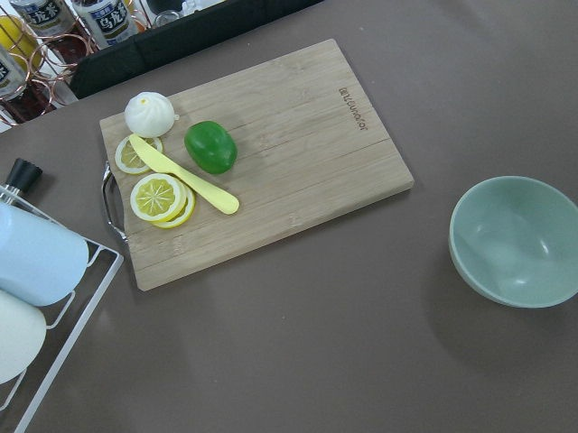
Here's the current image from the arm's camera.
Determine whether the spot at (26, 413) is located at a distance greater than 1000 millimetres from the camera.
No.
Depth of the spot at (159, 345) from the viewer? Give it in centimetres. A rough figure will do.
Its depth is about 45 centimetres.
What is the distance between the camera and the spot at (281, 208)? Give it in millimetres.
About 481 millimetres.
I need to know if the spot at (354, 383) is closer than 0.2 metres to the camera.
No.
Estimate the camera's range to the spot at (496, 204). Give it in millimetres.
Roughly 459 millimetres from the viewpoint.
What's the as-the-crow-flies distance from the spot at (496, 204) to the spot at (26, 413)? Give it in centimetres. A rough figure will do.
Close to 54 centimetres.
